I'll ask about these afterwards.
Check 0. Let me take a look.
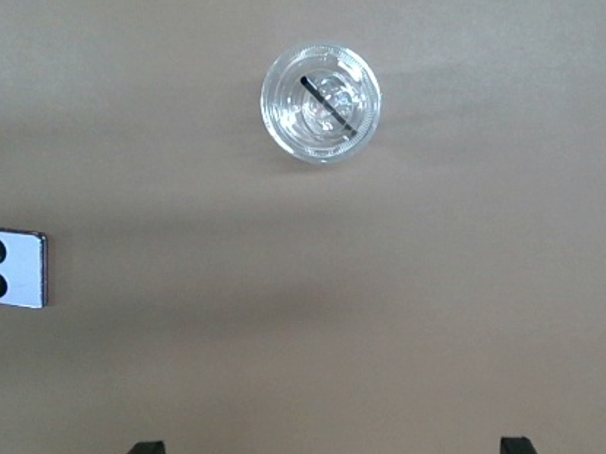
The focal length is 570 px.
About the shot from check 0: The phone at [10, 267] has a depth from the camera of 0.671 m.
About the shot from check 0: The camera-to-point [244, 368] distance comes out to 0.673 m.
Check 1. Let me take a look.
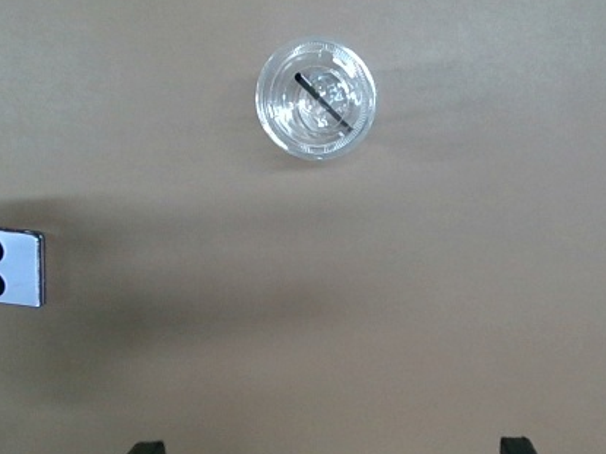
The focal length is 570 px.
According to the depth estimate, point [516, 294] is 0.612 m from the camera.
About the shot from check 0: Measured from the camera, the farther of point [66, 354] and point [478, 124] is point [66, 354].
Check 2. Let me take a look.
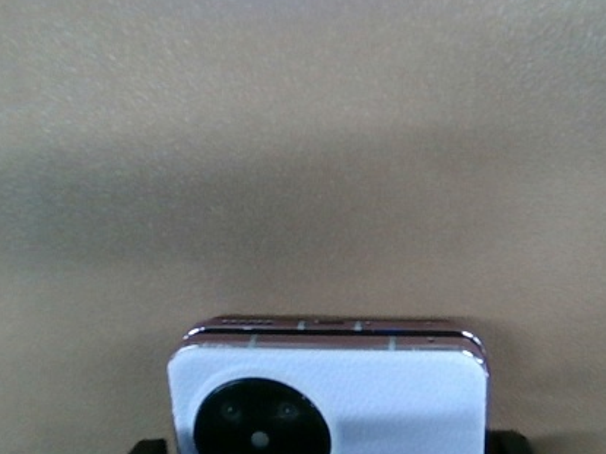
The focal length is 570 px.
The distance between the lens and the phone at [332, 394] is 0.125 m.
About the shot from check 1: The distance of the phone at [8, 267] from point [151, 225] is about 0.167 m.
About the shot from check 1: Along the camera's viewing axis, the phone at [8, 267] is 0.671 m out.
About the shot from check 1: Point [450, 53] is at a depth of 0.575 m.
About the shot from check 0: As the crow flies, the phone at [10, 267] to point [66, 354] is 0.118 m.
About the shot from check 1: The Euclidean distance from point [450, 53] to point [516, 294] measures 0.273 m.
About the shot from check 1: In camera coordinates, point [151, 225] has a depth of 0.655 m.
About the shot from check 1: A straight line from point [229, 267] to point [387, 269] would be 0.178 m long.
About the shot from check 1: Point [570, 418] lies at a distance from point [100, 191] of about 0.601 m.
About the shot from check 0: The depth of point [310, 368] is 0.662 m.
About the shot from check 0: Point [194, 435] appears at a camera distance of 0.698 m.
